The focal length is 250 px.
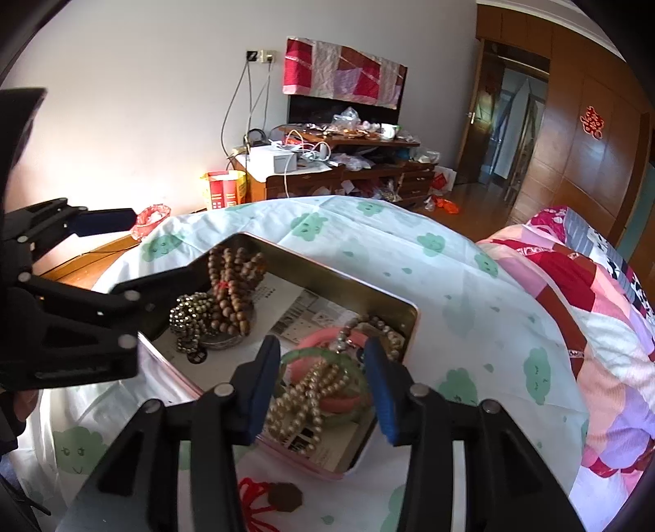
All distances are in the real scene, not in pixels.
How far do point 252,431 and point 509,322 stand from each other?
1.003 feet

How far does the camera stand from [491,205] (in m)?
2.531

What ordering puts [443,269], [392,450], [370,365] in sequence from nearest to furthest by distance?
[370,365] → [392,450] → [443,269]

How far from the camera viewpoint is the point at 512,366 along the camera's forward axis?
195mm

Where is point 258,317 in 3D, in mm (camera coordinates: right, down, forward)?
(-57, 37, 228)

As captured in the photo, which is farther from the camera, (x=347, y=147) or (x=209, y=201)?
(x=347, y=147)

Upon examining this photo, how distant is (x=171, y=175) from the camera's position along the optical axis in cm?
114.7

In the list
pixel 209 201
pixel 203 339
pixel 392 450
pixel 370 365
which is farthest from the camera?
pixel 209 201

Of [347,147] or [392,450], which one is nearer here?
[392,450]

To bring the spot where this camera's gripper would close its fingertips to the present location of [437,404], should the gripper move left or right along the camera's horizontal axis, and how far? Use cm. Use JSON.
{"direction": "right", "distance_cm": 3.6}

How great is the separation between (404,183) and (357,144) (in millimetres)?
608

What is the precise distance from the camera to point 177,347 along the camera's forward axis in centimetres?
19.0

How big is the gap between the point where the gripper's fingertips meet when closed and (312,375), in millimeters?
51

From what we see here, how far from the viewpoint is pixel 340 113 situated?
4.289 feet

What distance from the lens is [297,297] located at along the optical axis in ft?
0.823

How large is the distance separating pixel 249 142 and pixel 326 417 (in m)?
1.417

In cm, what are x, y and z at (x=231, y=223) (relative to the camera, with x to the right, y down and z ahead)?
(-12.3, -7.7, 32.9)

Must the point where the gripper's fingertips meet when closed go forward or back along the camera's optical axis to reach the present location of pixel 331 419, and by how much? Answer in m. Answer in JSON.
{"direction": "forward", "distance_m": 0.021}

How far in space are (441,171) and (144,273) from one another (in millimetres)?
2706

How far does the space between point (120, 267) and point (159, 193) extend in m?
1.247

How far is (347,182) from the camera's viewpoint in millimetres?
1407

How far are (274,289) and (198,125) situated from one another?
4.300ft

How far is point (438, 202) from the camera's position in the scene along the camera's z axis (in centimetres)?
199.9

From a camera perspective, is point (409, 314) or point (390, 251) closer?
point (409, 314)

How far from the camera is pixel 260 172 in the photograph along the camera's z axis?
1.072 meters

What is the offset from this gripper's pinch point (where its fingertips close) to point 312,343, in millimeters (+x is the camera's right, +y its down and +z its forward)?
(-7, 19, 78)

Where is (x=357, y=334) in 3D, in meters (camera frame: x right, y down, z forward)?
(0.032, 0.048, 0.210)
